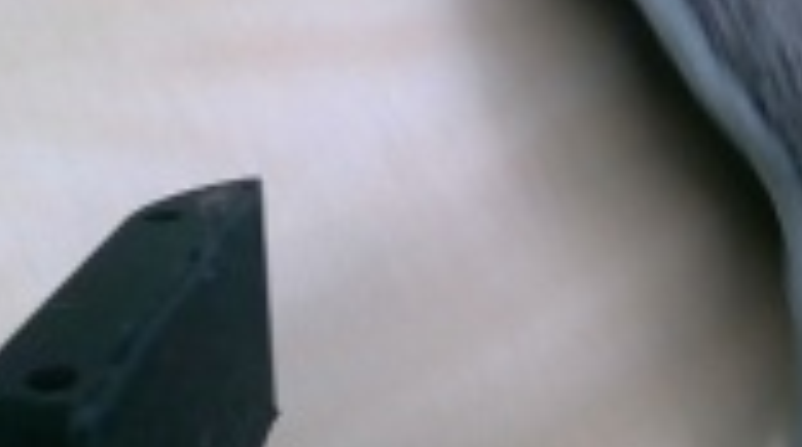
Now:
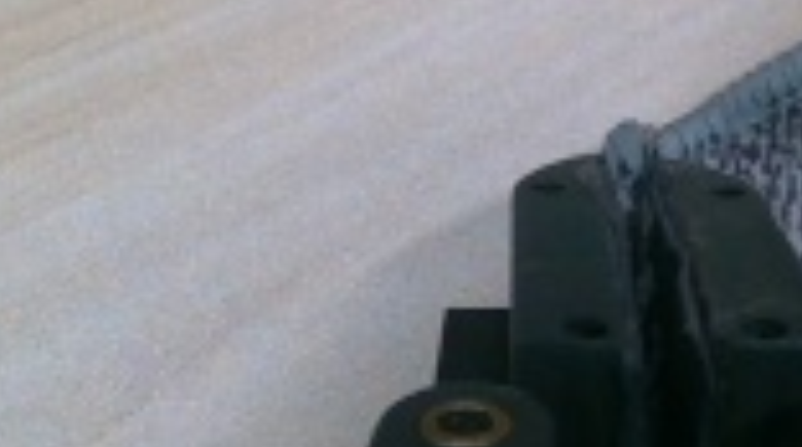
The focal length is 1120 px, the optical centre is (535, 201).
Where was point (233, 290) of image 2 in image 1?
out of view
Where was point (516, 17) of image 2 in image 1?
out of view
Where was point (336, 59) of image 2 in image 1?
out of view
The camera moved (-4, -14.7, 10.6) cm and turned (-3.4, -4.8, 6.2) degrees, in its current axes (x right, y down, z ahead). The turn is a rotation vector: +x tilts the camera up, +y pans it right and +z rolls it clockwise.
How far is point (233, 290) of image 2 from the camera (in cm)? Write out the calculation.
Same point in image 1: out of view, so can't triangulate
Depth ≈ 11.3 cm
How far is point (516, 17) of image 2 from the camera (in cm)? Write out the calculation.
Same point in image 1: out of view, so can't triangulate
Depth ≈ 13.2 cm
